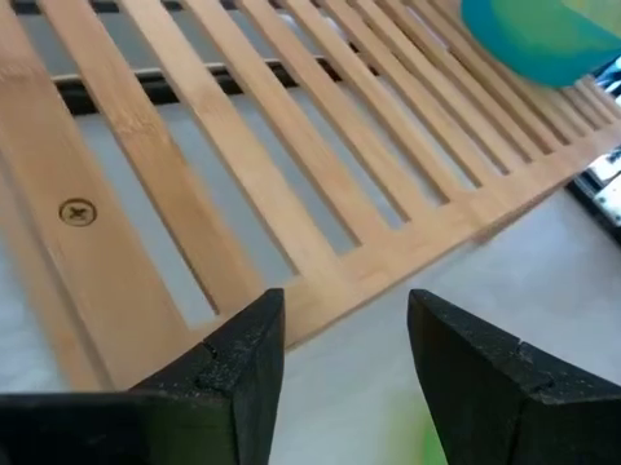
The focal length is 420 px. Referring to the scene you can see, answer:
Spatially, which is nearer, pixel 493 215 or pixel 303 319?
pixel 303 319

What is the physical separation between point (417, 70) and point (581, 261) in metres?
0.421

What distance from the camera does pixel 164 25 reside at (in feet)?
0.512

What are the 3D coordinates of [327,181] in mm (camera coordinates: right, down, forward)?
(6, -18, 148)

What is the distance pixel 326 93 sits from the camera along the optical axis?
17.6 centimetres

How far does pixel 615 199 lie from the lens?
582mm

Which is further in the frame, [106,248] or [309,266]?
[309,266]

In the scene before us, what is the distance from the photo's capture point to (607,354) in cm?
43.6

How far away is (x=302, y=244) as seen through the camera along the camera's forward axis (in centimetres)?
12.9

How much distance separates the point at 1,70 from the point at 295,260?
0.324 feet

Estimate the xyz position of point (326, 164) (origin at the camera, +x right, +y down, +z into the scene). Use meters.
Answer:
(0.006, -0.025, 0.152)

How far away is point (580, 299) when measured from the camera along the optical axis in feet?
1.545

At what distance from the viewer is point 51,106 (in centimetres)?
11.7

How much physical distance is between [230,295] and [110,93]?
2.92 inches

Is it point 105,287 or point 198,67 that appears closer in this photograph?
point 105,287

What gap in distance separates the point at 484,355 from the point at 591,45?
0.924 ft

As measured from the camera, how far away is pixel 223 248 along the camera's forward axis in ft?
0.381
